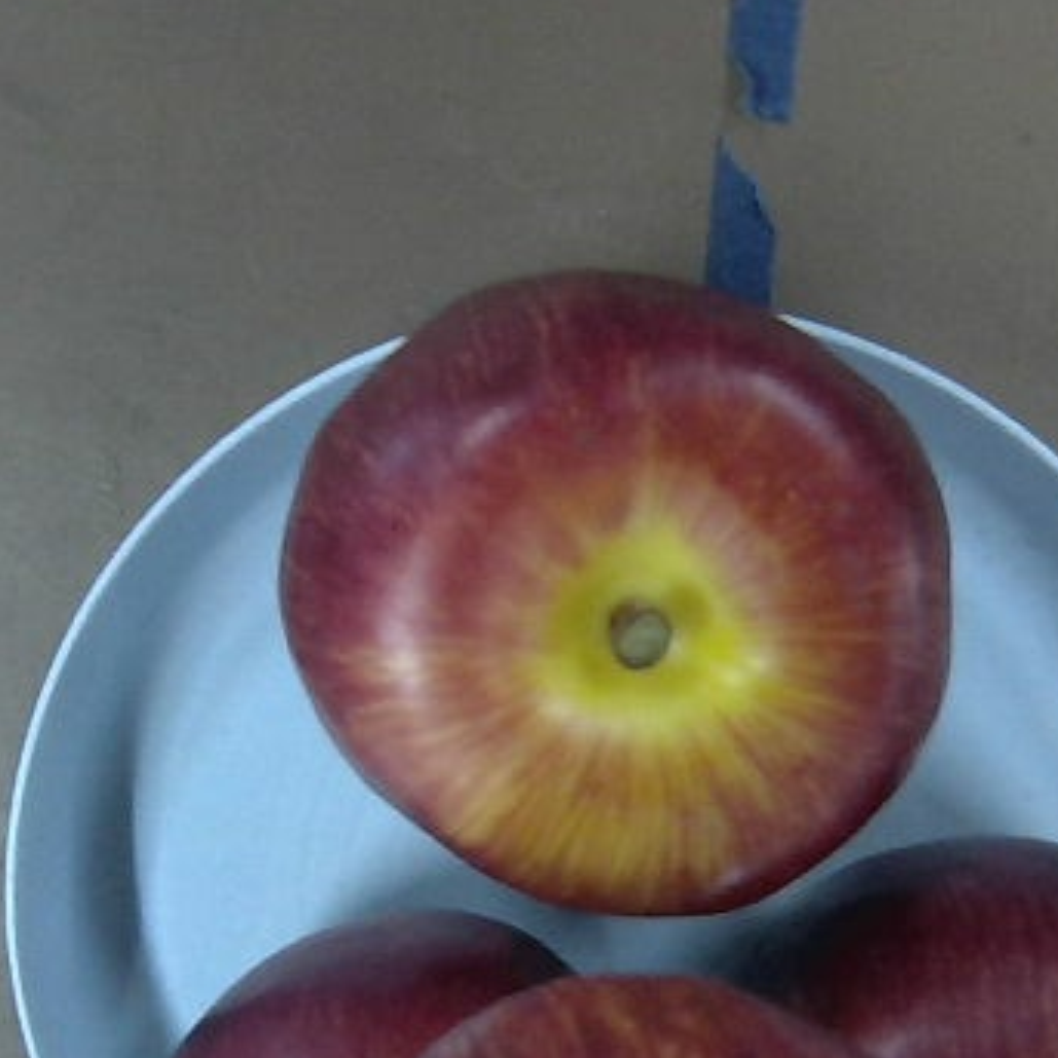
the plate vs the apple located at (618, 556) farther ... the plate
the apple located at (618, 556) breadth ... 72 millimeters
the plate located at (192, 822)–the apple located at (618, 556) distance ... 107 millimeters
